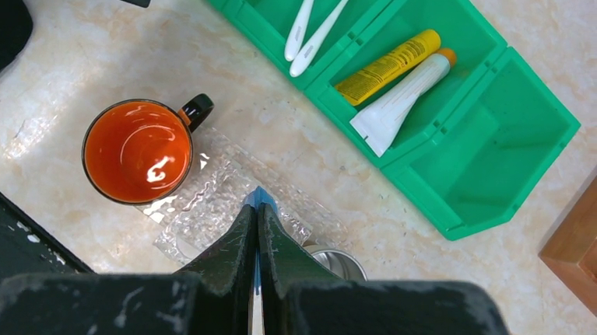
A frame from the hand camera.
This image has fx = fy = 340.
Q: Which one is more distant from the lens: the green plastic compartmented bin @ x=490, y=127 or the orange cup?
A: the green plastic compartmented bin
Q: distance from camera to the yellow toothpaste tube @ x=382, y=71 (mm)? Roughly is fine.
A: 369 mm
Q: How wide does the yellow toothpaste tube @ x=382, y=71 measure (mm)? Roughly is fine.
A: 29 mm
